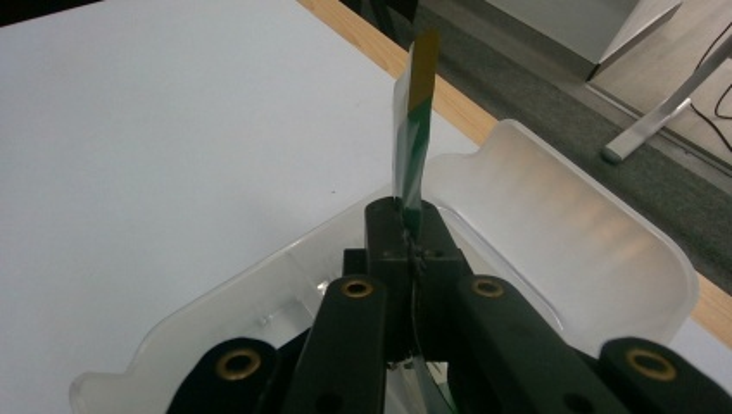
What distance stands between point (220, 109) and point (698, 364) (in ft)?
1.297

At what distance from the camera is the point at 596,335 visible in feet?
0.757

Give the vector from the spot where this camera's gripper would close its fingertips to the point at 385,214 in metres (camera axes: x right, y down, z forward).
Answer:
(-0.003, -0.004, -0.007)

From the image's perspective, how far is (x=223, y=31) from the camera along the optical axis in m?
0.390

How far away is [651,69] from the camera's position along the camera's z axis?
1.477 meters

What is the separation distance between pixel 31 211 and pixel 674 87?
1.891 meters

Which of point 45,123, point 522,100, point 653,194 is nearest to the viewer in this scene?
point 45,123

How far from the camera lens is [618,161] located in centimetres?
118.0

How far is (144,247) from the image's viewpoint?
25.3 cm

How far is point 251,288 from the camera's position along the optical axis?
0.204 m

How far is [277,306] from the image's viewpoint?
231 millimetres

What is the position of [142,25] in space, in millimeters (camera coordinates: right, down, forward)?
(-232, -189, 387)

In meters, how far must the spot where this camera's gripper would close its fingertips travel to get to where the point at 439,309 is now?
0.038

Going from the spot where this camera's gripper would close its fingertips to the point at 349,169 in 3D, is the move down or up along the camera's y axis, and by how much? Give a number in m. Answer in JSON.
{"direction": "up", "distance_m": 0.036}

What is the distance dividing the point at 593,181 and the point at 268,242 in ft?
0.665

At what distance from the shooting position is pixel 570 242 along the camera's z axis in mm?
224

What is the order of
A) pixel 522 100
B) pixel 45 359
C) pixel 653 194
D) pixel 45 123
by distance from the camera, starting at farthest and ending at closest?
pixel 522 100 > pixel 653 194 > pixel 45 123 > pixel 45 359

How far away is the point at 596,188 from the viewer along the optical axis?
0.195 metres

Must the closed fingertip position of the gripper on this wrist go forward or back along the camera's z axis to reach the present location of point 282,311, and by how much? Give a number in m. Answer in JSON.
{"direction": "forward", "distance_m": 0.121}

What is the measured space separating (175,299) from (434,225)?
204 millimetres

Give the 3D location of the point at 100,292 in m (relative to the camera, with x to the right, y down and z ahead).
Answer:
(-0.167, 0.054, 0.235)

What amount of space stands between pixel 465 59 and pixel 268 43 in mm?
1214

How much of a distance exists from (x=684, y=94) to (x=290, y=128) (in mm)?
1457

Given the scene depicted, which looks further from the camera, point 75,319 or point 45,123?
point 45,123

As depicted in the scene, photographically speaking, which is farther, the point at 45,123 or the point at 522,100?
the point at 522,100

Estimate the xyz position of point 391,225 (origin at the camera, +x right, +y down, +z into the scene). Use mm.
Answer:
(7, 5, 96)

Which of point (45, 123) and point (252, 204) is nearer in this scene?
point (252, 204)
